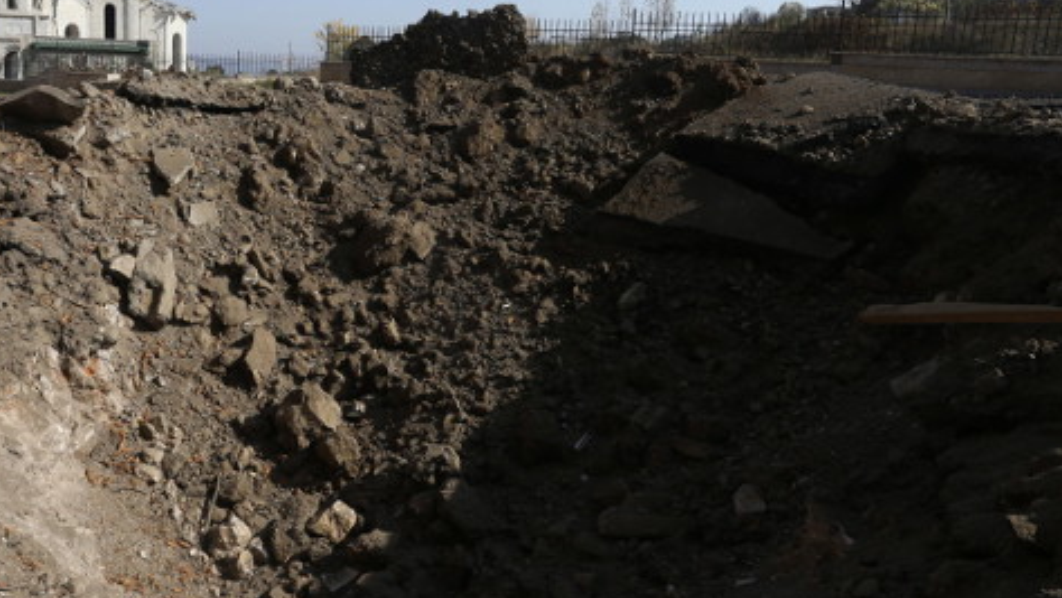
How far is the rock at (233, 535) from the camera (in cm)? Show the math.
Endpoints: (207, 535), (253, 535)
Physical span ~ 25.5 cm
Apparent span = 253 - 207 = 46 px
Focal length ~ 840 px
Distance = focal length * physical span / apparent span = 840 * 25.5 / 46 = 465.7 cm
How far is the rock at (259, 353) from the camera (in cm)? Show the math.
Endpoints: (271, 331), (250, 387)
Physical span ~ 39.0 cm
Apparent span = sqrt((271 - 250)**2 + (387 - 331)**2) = 60 px
Distance = focal length * physical span / apparent span = 840 * 39.0 / 60 = 546.0 cm
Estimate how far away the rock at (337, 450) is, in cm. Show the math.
Endpoints: (341, 428), (341, 477)
Physical span ~ 28.9 cm
Apparent span = 477 - 428 = 49 px
Distance = focal length * physical span / apparent span = 840 * 28.9 / 49 = 495.4 cm
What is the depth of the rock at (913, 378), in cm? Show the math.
Endpoints: (891, 393), (943, 364)
Physical span ~ 28.4 cm
Apparent span = sqrt((943 - 891)**2 + (393 - 364)**2) = 60 px
Distance = focal length * physical span / apparent span = 840 * 28.4 / 60 = 397.6 cm
